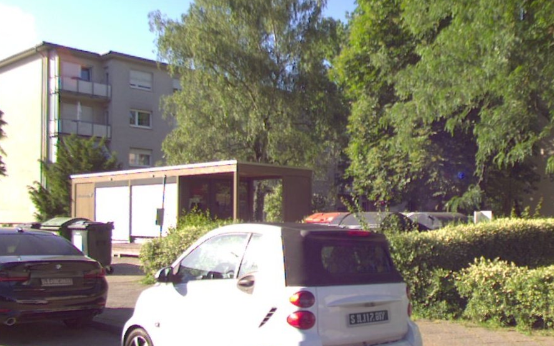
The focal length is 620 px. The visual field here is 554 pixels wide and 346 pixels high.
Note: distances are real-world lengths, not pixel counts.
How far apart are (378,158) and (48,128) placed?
2755 centimetres

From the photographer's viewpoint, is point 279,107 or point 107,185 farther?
point 279,107

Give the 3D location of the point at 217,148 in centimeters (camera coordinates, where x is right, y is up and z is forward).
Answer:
(-264, 105, 2919)

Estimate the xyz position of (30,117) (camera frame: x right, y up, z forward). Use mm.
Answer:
(-16044, 3448, 43177)

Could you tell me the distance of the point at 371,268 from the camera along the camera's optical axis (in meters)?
4.91

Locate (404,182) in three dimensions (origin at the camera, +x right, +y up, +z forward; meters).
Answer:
(4.20, -0.31, 20.16)

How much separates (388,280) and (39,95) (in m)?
41.1

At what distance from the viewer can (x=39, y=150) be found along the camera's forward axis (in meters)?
41.9

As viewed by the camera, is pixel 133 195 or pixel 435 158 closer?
pixel 435 158

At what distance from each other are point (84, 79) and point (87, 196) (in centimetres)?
1919

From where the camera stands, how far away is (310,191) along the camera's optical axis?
873 inches

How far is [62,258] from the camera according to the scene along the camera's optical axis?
28.0ft

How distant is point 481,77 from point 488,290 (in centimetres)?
313

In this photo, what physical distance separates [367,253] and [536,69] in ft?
15.1

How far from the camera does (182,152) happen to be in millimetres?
29229

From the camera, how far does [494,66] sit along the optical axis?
802 cm

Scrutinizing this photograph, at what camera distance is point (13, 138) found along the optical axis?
147ft

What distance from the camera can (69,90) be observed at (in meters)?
41.5

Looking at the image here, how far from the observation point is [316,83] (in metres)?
32.6

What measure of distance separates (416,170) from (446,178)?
0.98 meters

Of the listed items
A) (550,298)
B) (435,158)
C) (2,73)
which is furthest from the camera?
(2,73)

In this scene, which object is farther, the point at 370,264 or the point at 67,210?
the point at 67,210

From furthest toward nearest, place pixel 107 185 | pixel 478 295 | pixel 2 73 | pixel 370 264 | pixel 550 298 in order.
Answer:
1. pixel 2 73
2. pixel 107 185
3. pixel 478 295
4. pixel 550 298
5. pixel 370 264
